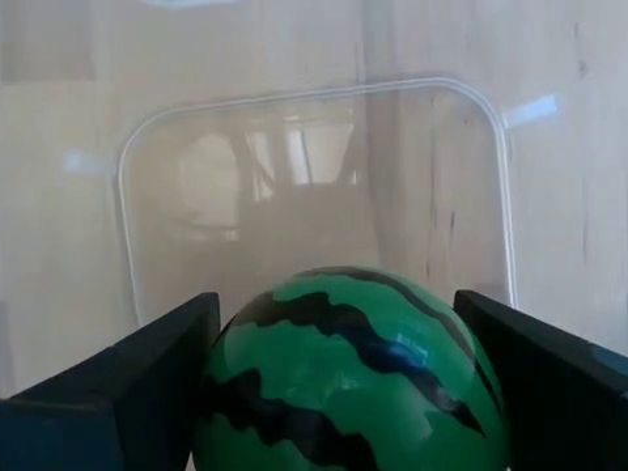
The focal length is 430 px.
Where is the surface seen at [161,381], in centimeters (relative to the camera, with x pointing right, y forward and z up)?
(-2.6, 7.1, -2.5)

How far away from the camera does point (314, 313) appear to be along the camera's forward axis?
0.236ft

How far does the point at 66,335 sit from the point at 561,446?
13.9 centimetres

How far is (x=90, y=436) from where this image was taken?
52mm

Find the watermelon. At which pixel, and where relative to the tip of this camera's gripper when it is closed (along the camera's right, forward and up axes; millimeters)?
(352, 360), offset (-1, -43, 0)

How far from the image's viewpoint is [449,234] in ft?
0.44

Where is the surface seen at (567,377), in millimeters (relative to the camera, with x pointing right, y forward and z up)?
(40, 68, -22)

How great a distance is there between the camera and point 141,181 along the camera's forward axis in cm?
13.3

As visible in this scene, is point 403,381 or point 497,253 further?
point 497,253

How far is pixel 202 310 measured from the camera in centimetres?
9.2

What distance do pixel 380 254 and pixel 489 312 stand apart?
0.05 meters

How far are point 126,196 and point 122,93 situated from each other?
0.03 metres

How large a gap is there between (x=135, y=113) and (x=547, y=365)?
12.8 cm

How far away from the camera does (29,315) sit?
0.14 m

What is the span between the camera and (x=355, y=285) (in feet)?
0.25

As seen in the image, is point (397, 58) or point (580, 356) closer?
point (580, 356)

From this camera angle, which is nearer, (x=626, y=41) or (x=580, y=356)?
(x=580, y=356)

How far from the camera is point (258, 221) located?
0.13m
